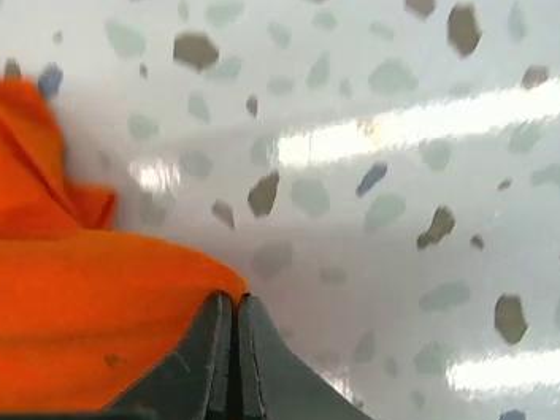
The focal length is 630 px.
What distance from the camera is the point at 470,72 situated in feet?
0.850

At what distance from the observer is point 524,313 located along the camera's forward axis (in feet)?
0.843

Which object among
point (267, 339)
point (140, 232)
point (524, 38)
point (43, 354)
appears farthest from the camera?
point (140, 232)

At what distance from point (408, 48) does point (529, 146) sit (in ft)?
0.205

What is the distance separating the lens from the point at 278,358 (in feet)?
0.330

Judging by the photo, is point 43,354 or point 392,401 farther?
point 392,401

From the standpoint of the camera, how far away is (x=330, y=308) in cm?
26.8

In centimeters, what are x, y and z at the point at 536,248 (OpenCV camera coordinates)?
(10.3, 1.5, 25.6)

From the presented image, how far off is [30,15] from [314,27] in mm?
132

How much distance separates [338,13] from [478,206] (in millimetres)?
99

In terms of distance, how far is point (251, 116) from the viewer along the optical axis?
0.892 ft

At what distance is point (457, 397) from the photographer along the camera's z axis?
26.1 centimetres

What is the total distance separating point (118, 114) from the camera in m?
0.280

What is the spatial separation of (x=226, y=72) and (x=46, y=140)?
3.34 inches

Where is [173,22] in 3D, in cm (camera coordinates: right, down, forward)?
(-4.7, -8.3, 27.6)

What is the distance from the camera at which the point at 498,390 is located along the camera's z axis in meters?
0.259

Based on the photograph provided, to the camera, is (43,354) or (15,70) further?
(15,70)

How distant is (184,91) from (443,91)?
110 mm

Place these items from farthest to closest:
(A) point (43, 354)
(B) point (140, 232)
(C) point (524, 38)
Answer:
(B) point (140, 232) → (C) point (524, 38) → (A) point (43, 354)

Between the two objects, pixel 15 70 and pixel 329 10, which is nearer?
pixel 329 10

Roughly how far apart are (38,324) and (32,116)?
0.100 meters

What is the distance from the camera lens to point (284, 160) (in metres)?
0.270

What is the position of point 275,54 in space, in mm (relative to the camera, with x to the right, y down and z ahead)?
(-2, -66, 270)
